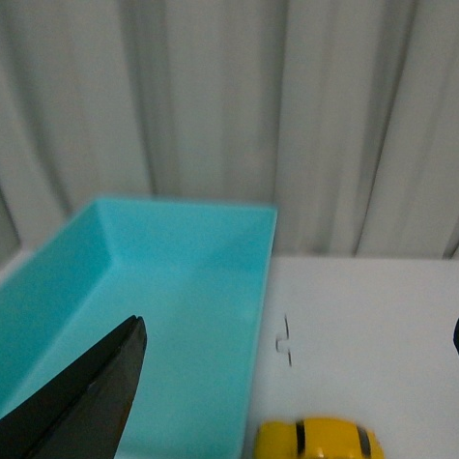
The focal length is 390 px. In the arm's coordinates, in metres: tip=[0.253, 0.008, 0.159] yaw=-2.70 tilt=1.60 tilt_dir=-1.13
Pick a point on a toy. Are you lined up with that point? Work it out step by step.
Toy: pixel (319, 440)
Going straight down, the gripper lands: below the image
Gap right in the image ~ 0.045 m
Gap up in the image ~ 0.112 m
Image right, in the arm's axes = (cos(yaw), sin(yaw)) = (cos(-2.70), sin(-2.70)) = (-0.904, -0.427)
Image up, in the arm's axes = (-sin(yaw), cos(yaw)) = (0.427, -0.904)
Move = gap right * image right + gap up * image up = 0.045 * (-0.904, -0.427) + 0.112 * (0.427, -0.904) = (0.007, -0.120) m
New position = tip + move = (0.253, 0.008) + (0.007, -0.120) = (0.260, -0.112) m
Distance to move = sqrt(0.007**2 + (-0.120)**2) = 0.120 m
Lined up (within 0.02 m)? 0.120 >= 0.02, so no
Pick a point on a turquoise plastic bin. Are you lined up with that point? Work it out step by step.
Turquoise plastic bin: pixel (186, 398)
Going straight down, the gripper lands: below the image
Gap right in the image ~ -0.072 m
Gap up in the image ~ 0.172 m
Image right, in the arm's axes = (cos(yaw), sin(yaw)) = (cos(-2.70), sin(-2.70)) = (-0.904, -0.427)
Image up, in the arm's axes = (-sin(yaw), cos(yaw)) = (0.427, -0.904)
Move = gap right * image right + gap up * image up = -0.072 * (-0.904, -0.427) + 0.172 * (0.427, -0.904) = (0.139, -0.125) m
New position = tip + move = (0.253, 0.008) + (0.139, -0.125) = (0.392, -0.117) m
Distance to move = sqrt(0.139**2 + (-0.125)**2) = 0.187 m
Lined up (within 0.02 m)? 0.187 >= 0.02, so no
